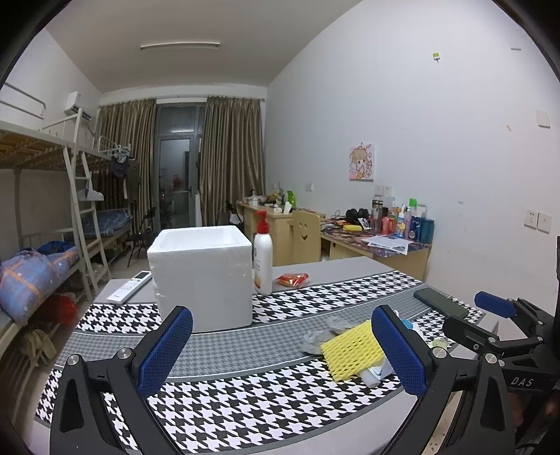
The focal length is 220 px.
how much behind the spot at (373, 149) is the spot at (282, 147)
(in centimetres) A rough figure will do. 161 centimeters
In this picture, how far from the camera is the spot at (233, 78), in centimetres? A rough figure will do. 308 centimeters
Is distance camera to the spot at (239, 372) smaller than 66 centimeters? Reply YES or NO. YES
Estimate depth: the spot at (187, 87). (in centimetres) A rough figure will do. 298 centimeters
